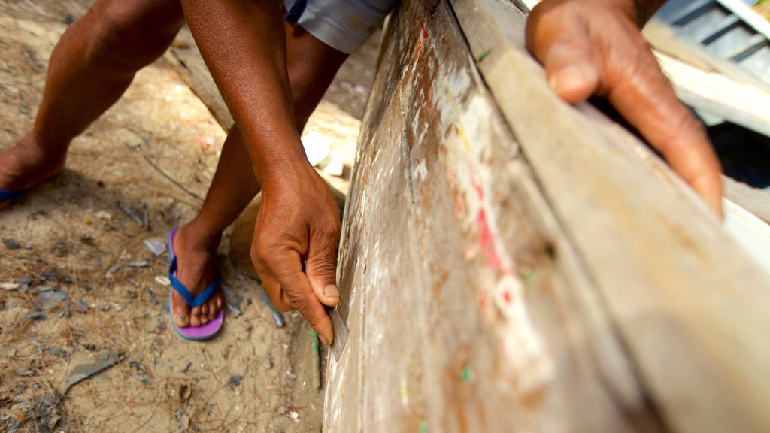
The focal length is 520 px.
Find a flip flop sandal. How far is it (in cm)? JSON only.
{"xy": [192, 301], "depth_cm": 87.6}
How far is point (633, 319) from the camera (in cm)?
26.3
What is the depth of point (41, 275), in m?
0.830
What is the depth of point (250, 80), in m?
0.594
